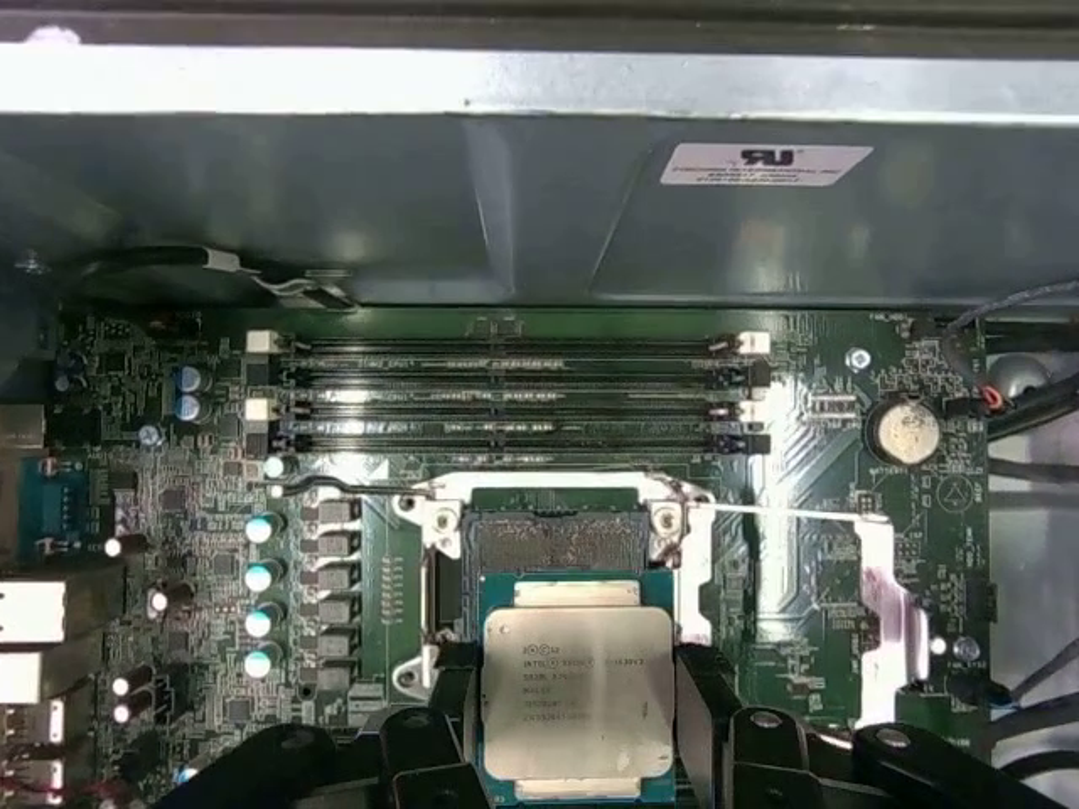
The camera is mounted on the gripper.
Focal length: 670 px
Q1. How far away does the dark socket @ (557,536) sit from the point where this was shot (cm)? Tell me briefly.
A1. The depth of the dark socket @ (557,536) is 21.2 centimetres.

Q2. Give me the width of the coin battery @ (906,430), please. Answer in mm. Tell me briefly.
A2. Edge to edge, the coin battery @ (906,430) spans 24 millimetres.

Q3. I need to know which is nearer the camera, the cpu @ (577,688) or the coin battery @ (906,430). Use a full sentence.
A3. Of the two, the cpu @ (577,688) and the coin battery @ (906,430), the one nearest the camera is the cpu.

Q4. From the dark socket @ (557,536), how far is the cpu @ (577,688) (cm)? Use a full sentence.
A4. The estimated distance from the cpu @ (577,688) to the dark socket @ (557,536) is 6.6 centimetres.

